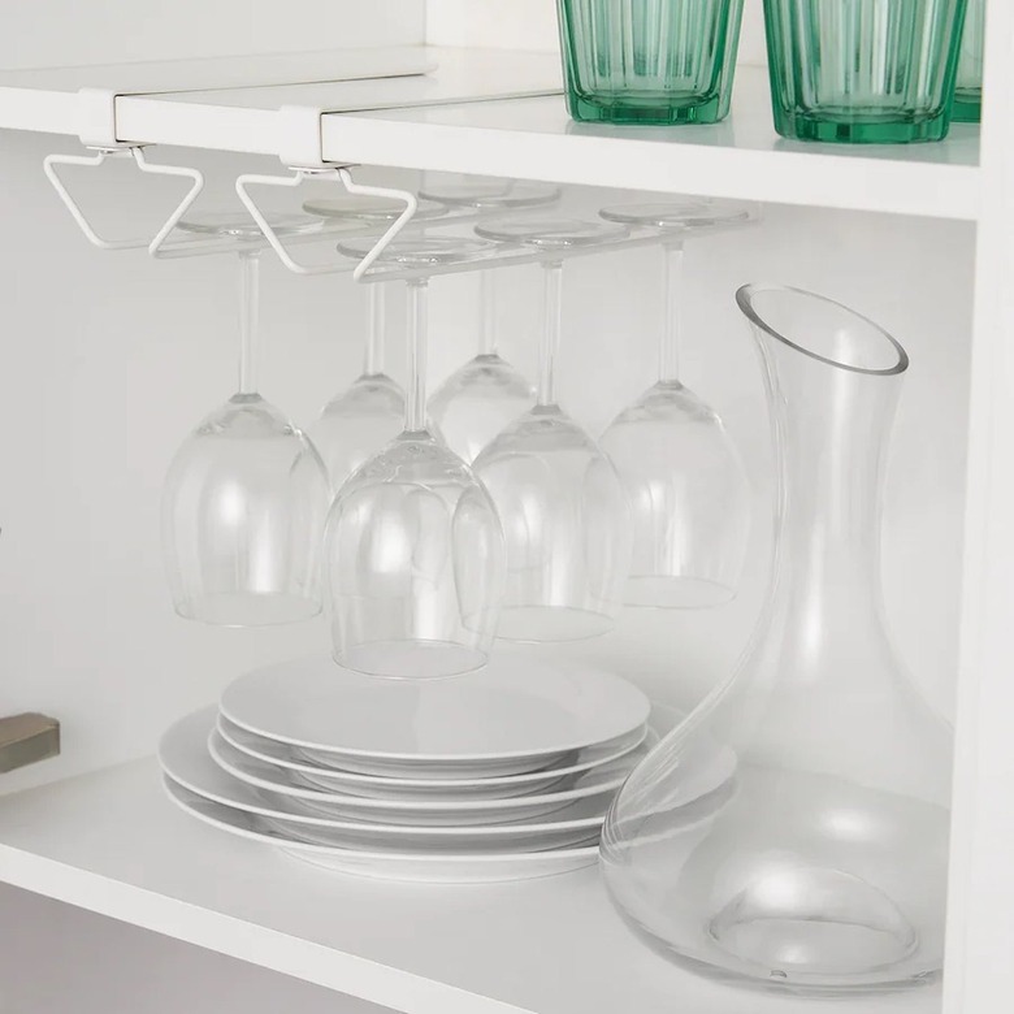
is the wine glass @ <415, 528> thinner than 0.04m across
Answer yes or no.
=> No
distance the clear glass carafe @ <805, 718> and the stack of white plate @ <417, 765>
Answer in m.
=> 0.22m
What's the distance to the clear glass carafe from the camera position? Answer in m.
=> 1.17m
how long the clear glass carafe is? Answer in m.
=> 0.27m
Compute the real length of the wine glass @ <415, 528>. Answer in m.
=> 0.18m
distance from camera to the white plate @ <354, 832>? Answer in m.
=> 1.30m
